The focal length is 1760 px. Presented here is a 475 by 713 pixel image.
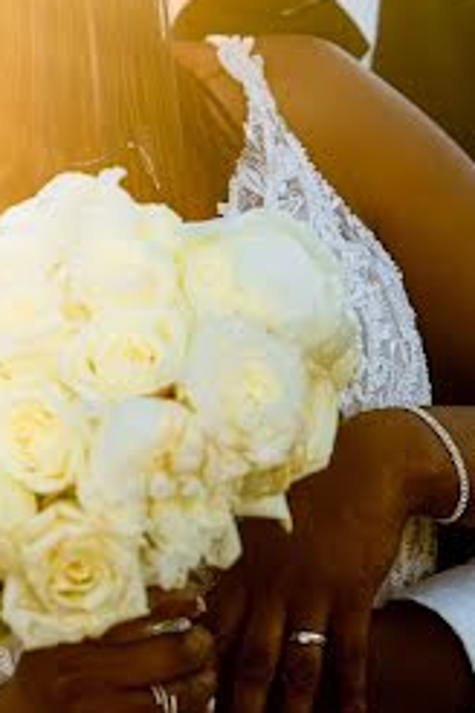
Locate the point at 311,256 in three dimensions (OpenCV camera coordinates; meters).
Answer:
(0.08, -0.11, 1.87)

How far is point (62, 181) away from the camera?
1.86 metres

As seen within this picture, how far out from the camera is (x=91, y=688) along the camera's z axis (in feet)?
6.14

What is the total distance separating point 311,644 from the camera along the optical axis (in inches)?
85.1

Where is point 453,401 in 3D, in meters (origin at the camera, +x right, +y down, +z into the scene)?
(0.33, 0.07, 2.70)

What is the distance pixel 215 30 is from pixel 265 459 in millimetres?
2370

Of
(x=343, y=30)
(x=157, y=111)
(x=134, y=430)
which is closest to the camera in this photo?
(x=134, y=430)

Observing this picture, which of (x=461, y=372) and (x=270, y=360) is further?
(x=461, y=372)

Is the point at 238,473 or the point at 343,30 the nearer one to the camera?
the point at 238,473

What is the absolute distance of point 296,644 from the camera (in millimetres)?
2160

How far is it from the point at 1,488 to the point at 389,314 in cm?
93

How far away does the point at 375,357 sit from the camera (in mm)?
2490

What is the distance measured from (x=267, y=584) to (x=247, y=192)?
0.62 metres

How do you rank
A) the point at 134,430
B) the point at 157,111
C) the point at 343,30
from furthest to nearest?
the point at 343,30
the point at 157,111
the point at 134,430

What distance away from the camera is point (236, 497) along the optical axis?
1.81 meters

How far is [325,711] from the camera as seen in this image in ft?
7.41

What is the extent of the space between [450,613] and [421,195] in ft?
1.97

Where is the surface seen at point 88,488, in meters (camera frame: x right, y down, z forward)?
(-0.14, 0.13, 1.70)

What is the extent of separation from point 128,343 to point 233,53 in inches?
39.6

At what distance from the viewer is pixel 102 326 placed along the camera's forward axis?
1.74 metres

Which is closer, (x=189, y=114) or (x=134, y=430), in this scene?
(x=134, y=430)

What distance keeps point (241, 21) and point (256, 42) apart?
1472mm

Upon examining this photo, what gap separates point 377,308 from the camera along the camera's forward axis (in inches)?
98.4
